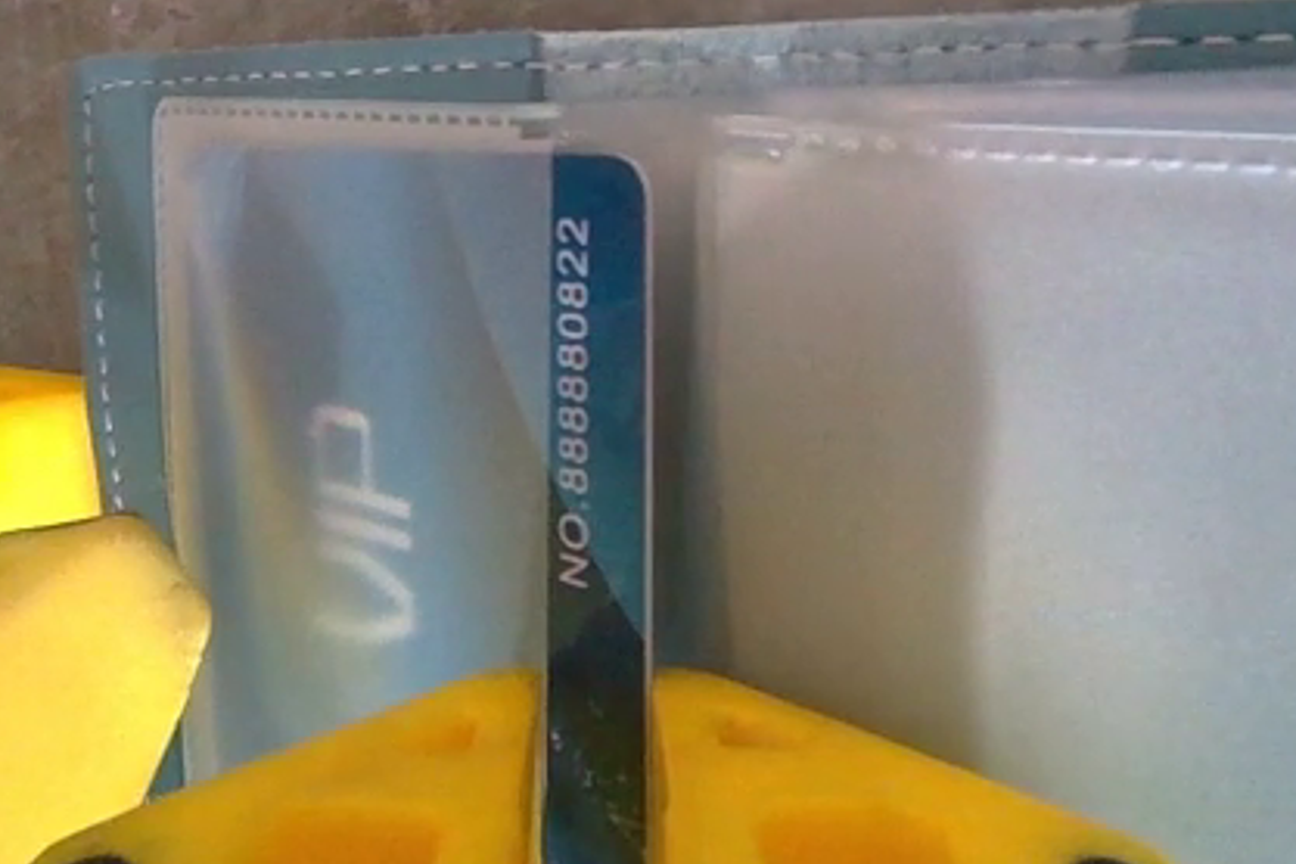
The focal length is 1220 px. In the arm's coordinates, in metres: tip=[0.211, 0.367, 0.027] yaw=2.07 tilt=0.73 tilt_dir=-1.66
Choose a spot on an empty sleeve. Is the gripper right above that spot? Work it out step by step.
Empty sleeve: at (1083, 473)
Going straight down, the gripper lands at: (601, 729)
Gap right in the picture ~ 0.034 m
Gap up in the picture ~ 0.023 m
Picture right, in the arm's axes = (cos(yaw), sin(yaw)) = (cos(2.07), sin(2.07)) = (-0.479, 0.878)
Picture up, in the arm's axes = (-sin(yaw), cos(yaw)) = (-0.878, -0.479)
Move = gap right * picture right + gap up * picture up = 0.034 * (-0.479, 0.878) + 0.023 * (-0.878, -0.479) = (-0.036, 0.019) m
Target = tip + move = (0.211, 0.367) + (-0.036, 0.019) = (0.175, 0.386) m
Length of the move = sqrt((-0.036)**2 + 0.019**2) = 0.041 m
Lined up (within 0.02 m)? 0.041 >= 0.02, so no
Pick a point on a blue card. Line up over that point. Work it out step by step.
Blue card: at (598, 377)
Going straight down, the gripper lands at: (601, 729)
Gap right in the picture ~ 0.003 m
Gap up in the picture ~ 0.028 m
Picture right, in the arm's axes = (cos(yaw), sin(yaw)) = (cos(2.07), sin(2.07)) = (-0.479, 0.878)
Picture up, in the arm's axes = (-sin(yaw), cos(yaw)) = (-0.878, -0.479)
Move = gap right * picture right + gap up * picture up = 0.003 * (-0.479, 0.878) + 0.028 * (-0.878, -0.479) = (-0.026, -0.011) m
Target = tip + move = (0.211, 0.367) + (-0.026, -0.011) = (0.185, 0.356) m
Length of the move = sqrt((-0.026)**2 + (-0.011)**2) = 0.028 m
Lined up before moving (within 0.02 m)? 0.028 >= 0.02, so no
